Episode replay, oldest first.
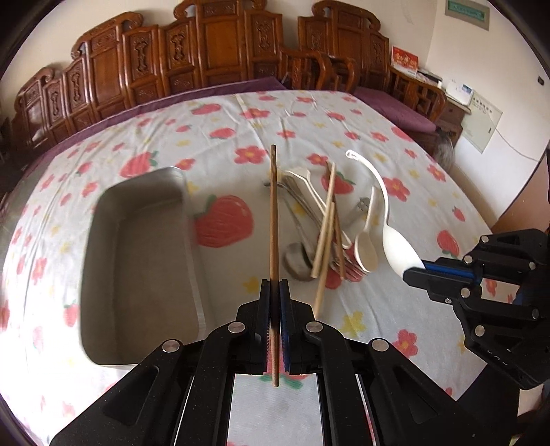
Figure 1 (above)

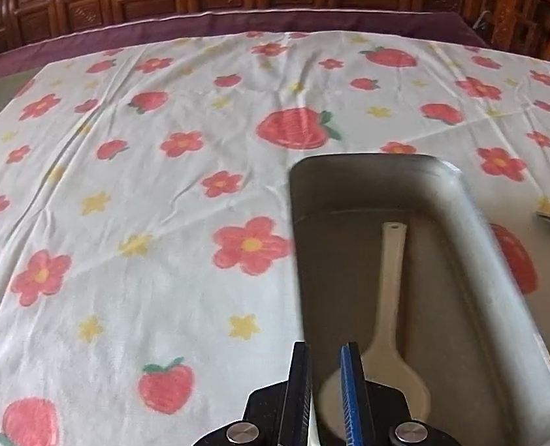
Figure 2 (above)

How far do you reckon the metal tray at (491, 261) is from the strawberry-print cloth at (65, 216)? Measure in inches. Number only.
13.2

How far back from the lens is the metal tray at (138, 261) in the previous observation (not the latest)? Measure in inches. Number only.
8.1

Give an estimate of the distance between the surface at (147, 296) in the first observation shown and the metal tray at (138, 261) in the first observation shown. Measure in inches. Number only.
1.9

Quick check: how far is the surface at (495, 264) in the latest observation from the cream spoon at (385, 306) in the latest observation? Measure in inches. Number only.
2.9

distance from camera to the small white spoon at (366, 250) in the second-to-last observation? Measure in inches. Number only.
8.5

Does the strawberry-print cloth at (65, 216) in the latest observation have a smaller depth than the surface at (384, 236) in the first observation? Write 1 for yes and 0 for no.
0

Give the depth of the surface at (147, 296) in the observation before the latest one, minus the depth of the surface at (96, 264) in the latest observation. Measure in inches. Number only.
-3.9

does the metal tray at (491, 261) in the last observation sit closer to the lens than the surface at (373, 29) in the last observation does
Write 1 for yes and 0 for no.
1

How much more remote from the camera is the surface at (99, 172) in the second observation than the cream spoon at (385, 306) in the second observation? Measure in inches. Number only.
5.0

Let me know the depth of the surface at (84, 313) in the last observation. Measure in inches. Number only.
10.0

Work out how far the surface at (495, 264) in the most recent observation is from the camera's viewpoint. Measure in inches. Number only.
8.2

